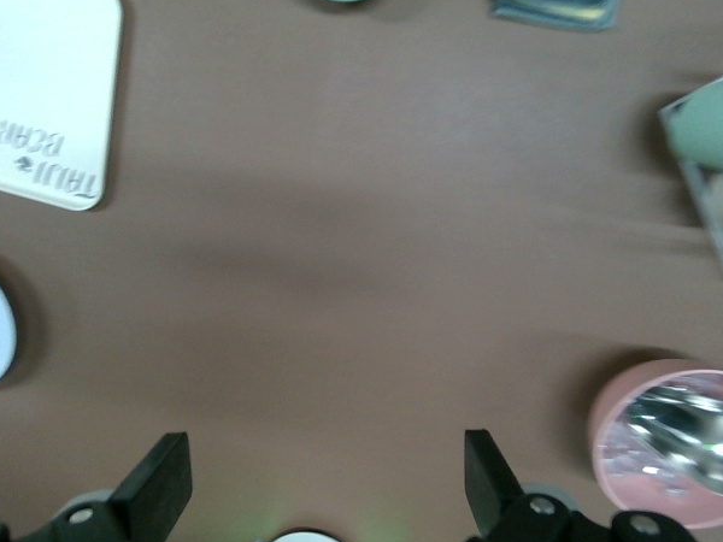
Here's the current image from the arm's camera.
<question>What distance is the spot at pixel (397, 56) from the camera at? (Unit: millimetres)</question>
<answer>Roughly 510 millimetres.</answer>
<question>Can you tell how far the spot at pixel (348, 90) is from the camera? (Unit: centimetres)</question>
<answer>Depth: 52.3 centimetres.</answer>
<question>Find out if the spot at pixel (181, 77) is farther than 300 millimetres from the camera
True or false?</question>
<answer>True</answer>
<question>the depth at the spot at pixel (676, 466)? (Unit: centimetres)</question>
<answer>52.8 centimetres from the camera.</answer>
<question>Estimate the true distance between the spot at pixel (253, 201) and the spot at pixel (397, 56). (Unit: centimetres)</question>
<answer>approx 23.5 centimetres</answer>
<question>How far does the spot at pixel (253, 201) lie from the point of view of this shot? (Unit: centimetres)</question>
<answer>Somewhere near 56.5 centimetres.</answer>
